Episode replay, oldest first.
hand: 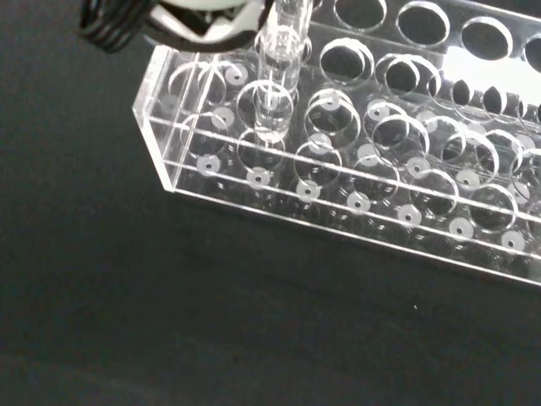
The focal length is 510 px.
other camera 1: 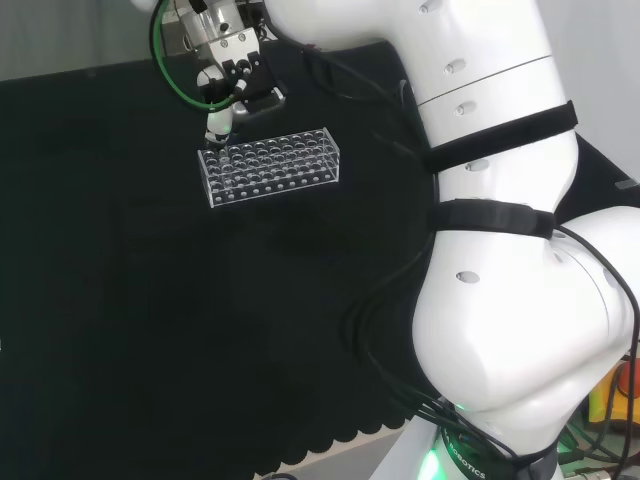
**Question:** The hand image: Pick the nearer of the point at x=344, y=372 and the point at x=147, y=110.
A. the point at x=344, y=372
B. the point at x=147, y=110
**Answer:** B.

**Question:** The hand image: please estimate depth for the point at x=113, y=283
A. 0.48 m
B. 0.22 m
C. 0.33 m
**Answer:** B.

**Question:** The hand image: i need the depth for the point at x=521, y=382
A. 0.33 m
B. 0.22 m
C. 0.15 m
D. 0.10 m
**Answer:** B.

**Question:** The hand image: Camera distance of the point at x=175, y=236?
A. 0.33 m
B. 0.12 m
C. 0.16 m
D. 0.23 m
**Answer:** D.

